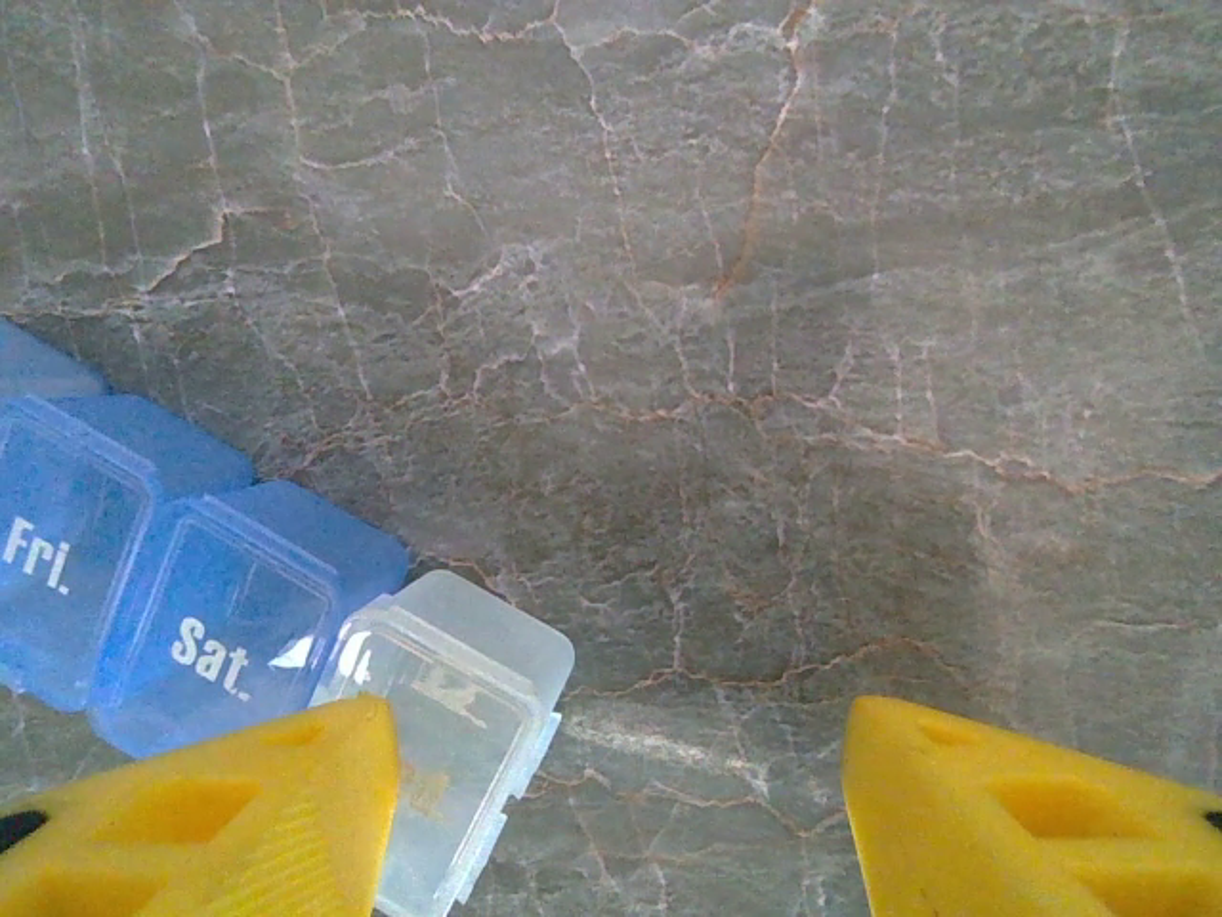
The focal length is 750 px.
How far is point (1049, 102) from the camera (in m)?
0.092
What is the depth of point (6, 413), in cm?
9.9
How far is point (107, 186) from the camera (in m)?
0.116
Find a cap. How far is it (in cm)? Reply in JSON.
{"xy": [252, 574], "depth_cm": 9.6}
